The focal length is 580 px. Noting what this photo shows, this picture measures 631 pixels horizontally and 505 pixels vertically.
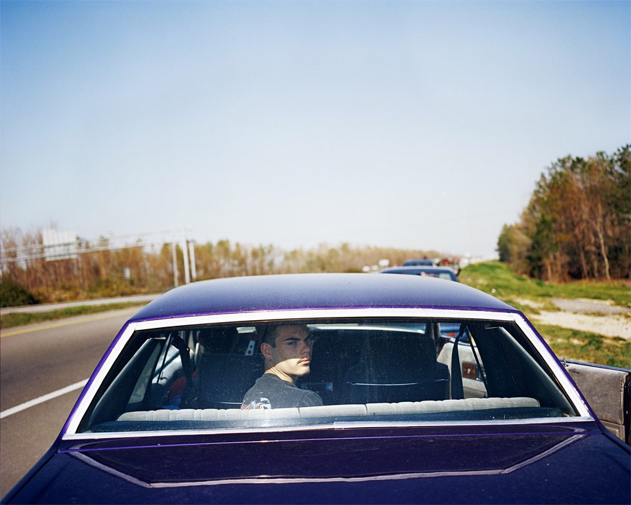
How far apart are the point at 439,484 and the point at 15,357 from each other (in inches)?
498

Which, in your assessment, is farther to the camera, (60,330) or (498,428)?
(60,330)

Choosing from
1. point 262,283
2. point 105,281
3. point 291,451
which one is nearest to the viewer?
point 291,451

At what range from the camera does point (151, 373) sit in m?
3.43

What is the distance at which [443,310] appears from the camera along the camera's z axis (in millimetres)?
2480

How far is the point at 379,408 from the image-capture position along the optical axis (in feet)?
7.73

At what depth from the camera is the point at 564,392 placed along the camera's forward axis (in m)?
2.34

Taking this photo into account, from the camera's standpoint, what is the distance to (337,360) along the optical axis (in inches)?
111

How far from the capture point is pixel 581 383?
9.94 feet

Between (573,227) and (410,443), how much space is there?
4528cm

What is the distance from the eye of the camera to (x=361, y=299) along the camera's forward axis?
8.41ft

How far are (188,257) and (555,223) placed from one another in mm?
34126

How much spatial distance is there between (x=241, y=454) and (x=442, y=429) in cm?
75

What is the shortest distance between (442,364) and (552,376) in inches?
29.6

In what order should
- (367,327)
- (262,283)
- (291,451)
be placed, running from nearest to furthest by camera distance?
(291,451)
(262,283)
(367,327)

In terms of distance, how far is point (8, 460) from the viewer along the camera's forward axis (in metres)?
5.21

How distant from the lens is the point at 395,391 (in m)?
2.57

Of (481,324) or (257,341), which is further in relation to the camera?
(257,341)

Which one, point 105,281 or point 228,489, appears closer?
point 228,489

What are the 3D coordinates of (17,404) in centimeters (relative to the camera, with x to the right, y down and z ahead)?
(-396, 202, 773)

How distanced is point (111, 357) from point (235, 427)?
24.9 inches

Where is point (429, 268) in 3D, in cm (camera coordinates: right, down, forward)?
(236, 34, 1206)

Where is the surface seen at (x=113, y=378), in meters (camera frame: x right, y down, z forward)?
(-0.86, 0.54, 2.47)
